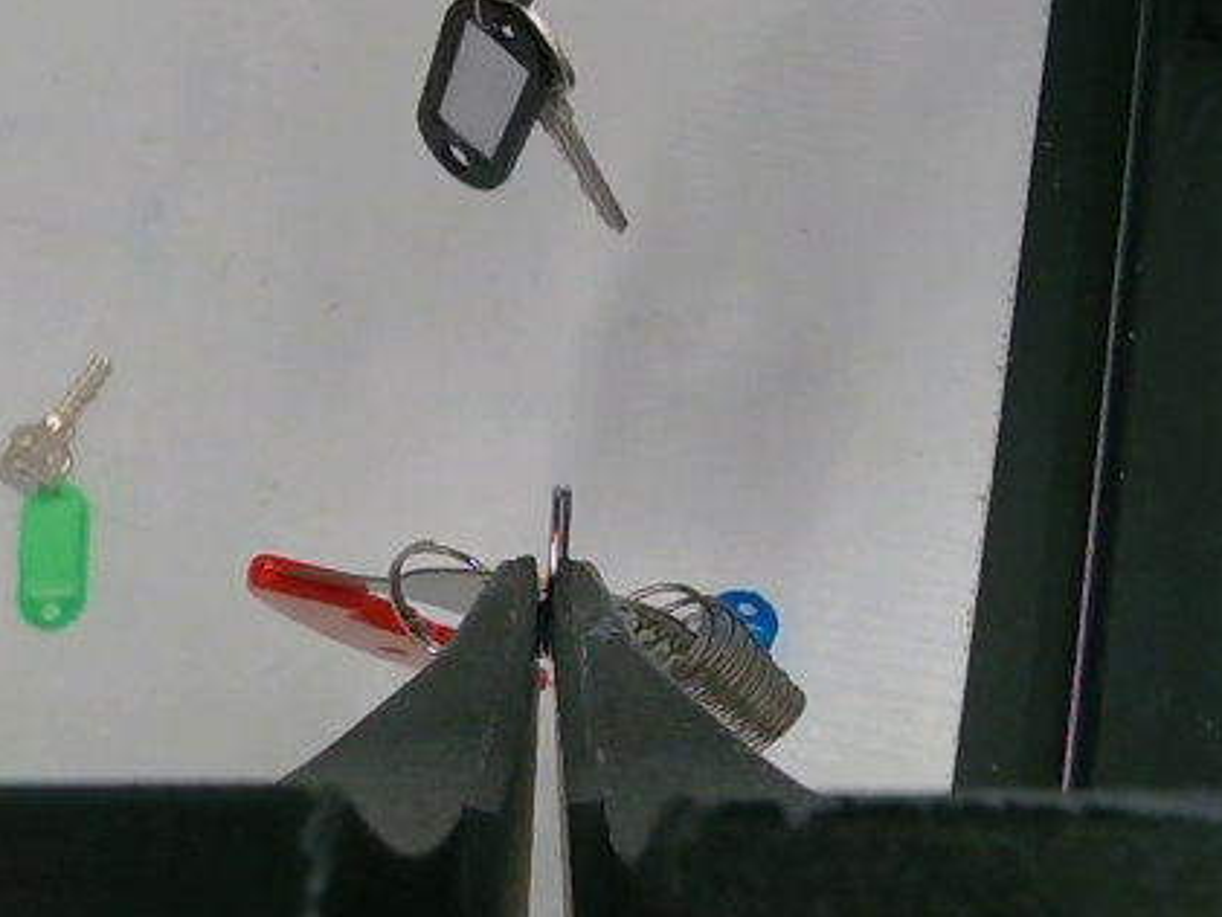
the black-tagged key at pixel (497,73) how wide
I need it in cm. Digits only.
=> 2.1
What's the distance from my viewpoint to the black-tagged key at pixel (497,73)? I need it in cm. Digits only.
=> 18.9
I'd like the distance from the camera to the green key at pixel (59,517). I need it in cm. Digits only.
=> 37.2
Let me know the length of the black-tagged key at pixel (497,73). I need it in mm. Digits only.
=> 31
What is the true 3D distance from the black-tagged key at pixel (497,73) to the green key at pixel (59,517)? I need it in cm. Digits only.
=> 25.3
